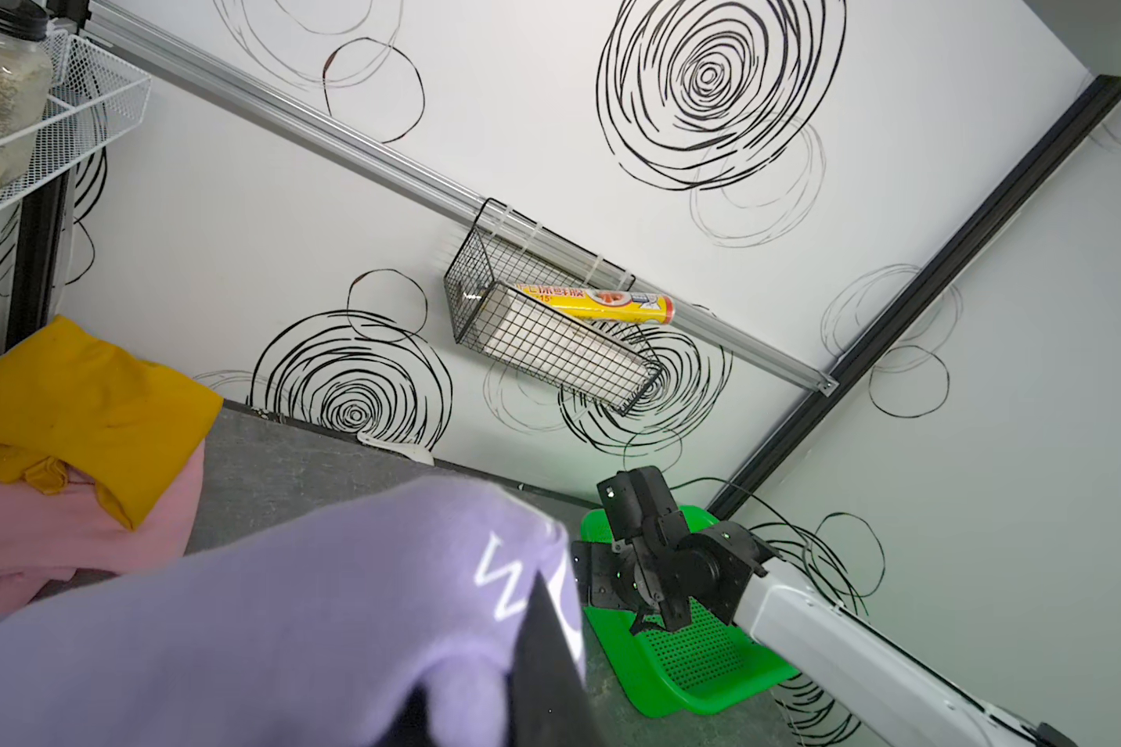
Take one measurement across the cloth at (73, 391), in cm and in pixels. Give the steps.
Physical size ≈ 15.2 cm
Endpoints: (29, 482), (98, 340)
Size in the image = √((98 - 29)² + (482 - 340)²) = 158 px
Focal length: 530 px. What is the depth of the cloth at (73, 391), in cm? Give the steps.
Depth = focal length · physical size / size in the image = 530 · 15.2 / 158 = 51.0 cm
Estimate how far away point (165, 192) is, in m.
0.659
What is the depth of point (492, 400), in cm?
88.7
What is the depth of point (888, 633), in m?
0.775
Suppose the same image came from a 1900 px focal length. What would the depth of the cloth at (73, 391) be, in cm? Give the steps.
Depth = focal length · physical size / size in the image = 1900 · 15.2 / 158 = 182.8 cm
